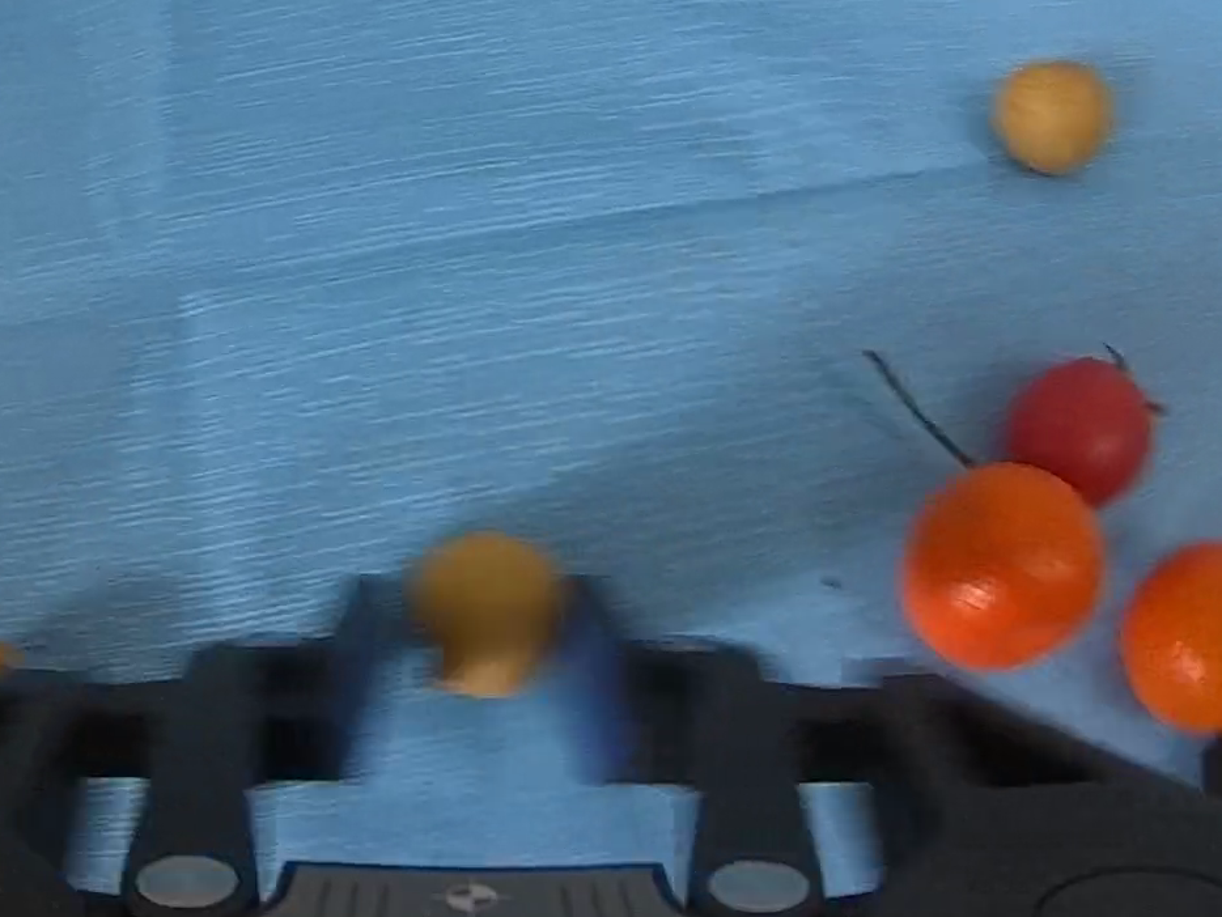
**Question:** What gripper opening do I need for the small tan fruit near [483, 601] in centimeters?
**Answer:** 2.2 cm.

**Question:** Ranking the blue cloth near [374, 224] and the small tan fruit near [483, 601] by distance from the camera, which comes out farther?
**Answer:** The blue cloth.

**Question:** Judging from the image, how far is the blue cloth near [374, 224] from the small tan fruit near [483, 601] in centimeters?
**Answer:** 8.2 cm.

